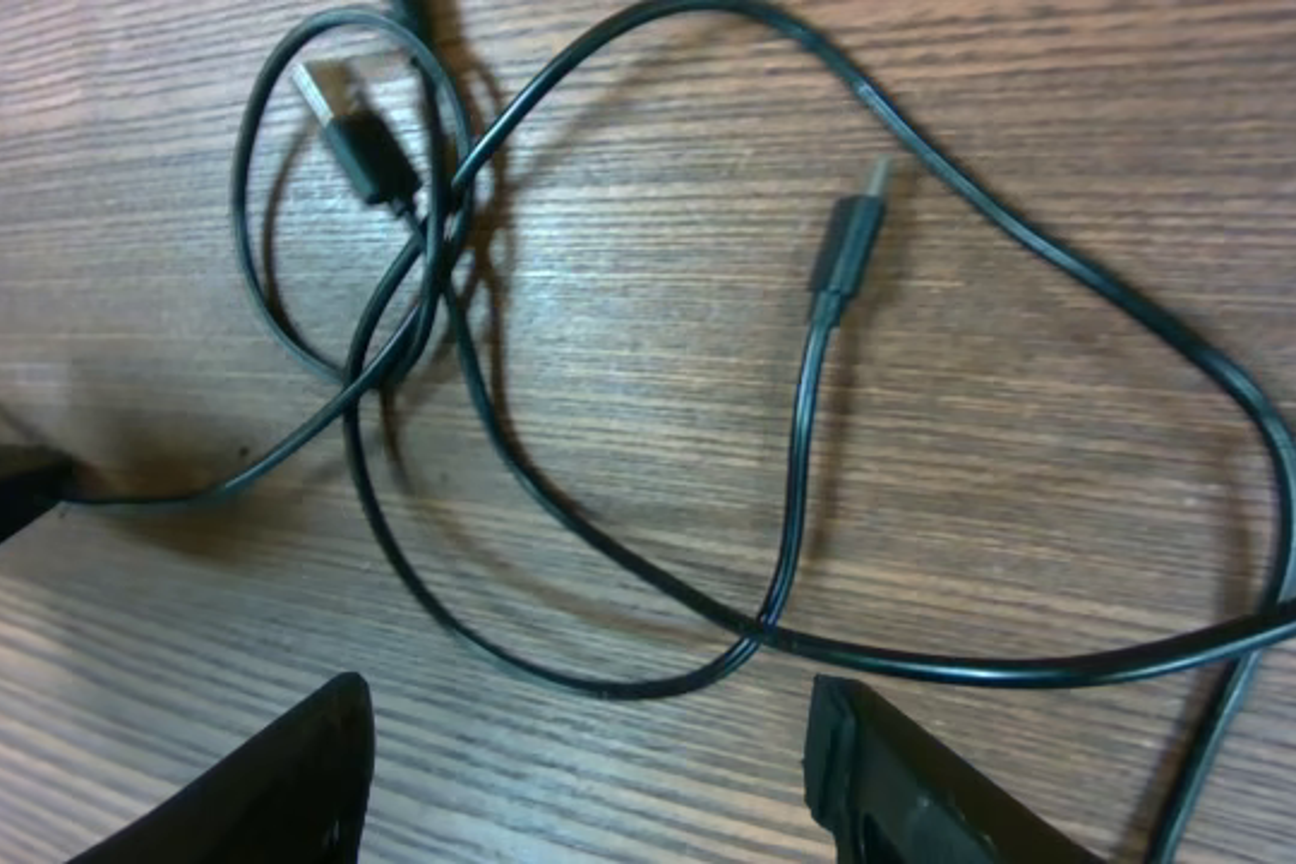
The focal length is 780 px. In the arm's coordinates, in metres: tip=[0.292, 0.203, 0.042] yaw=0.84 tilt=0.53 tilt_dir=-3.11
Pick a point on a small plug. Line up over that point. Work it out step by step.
Small plug: pixel (356, 133)
Where the gripper would land: (709, 607)
Offset right in the image: about -0.074 m
Offset up in the image: about 0.093 m
Image right, in the arm's axes = (cos(yaw), sin(yaw)) = (cos(0.84), sin(0.84)) = (0.667, 0.745)
Image up, in the arm's axes = (-sin(yaw), cos(yaw)) = (-0.745, 0.667)
Move = offset right * image right + offset up * image up = -0.074 * (0.667, 0.745) + 0.093 * (-0.745, 0.667) = (-0.119, 0.007) m
Target = tip + move = (0.292, 0.203) + (-0.119, 0.007) = (0.173, 0.210) m
Length of the move = sqrt((-0.119)^2 + 0.007^2) = 0.119 m
Lined up before moving (within 0.02 m)? 0.119 >= 0.02, so no
